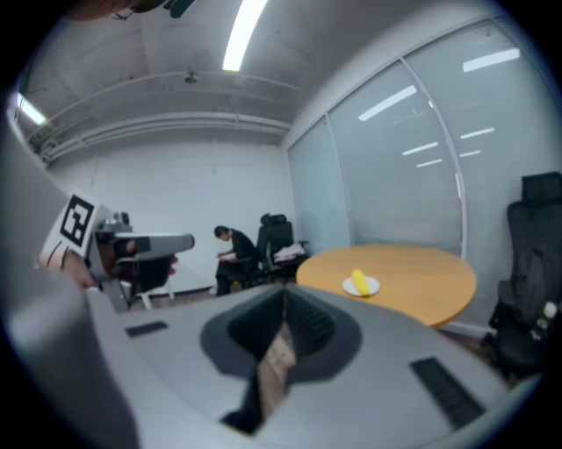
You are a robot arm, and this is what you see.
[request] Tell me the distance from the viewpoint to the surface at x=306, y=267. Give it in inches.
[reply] 32.5 in.
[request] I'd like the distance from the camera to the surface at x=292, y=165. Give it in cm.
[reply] The depth is 238.0 cm.
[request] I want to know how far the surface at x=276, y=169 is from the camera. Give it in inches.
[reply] Close to 102.0 in.
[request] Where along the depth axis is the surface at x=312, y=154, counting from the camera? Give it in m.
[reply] Looks like 1.853 m.
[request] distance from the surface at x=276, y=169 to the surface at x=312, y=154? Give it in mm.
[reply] Just about 939 mm.
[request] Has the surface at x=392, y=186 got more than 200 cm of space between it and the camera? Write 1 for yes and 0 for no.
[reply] 0
